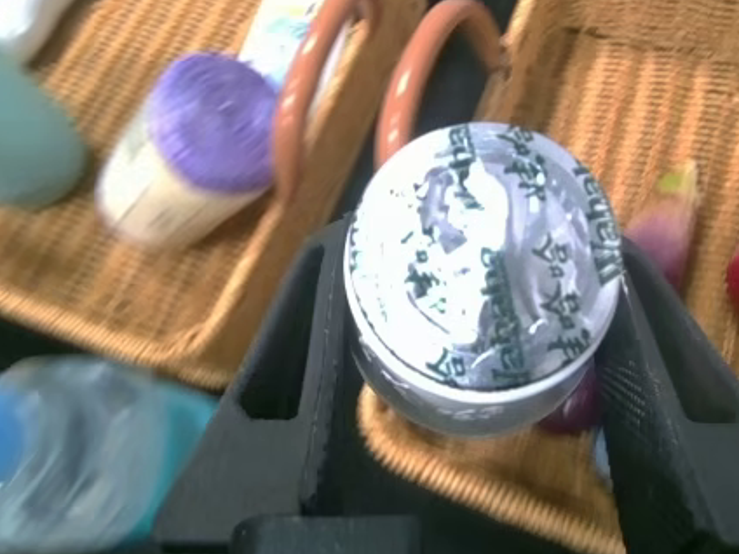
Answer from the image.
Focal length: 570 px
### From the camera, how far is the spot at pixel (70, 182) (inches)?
~14.2 inches

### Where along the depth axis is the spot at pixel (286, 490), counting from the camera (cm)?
~6.8 centimetres

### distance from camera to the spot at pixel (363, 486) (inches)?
~11.5 inches

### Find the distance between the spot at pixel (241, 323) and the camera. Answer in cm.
~28.5 centimetres

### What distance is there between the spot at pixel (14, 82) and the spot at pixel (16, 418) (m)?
~0.224 metres

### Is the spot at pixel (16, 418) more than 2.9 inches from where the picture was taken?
yes

